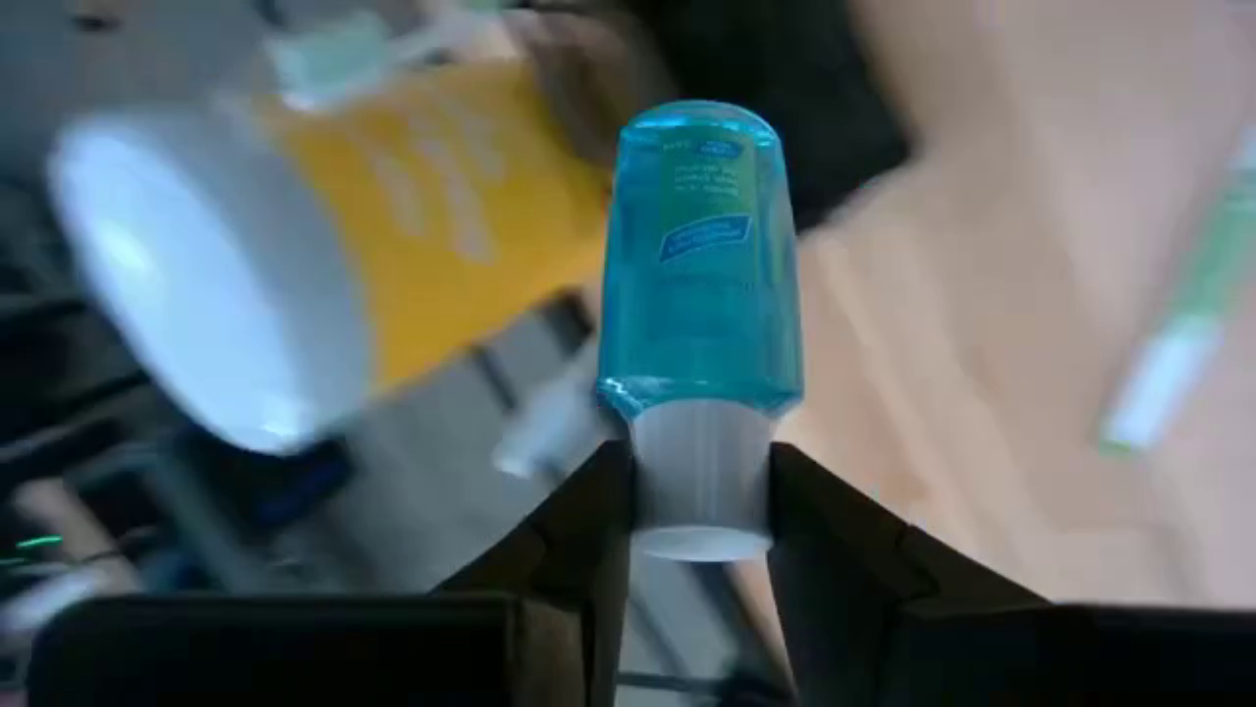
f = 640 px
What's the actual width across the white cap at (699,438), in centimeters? Around 1.9 cm.
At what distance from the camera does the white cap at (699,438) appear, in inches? Around 3.7 in.
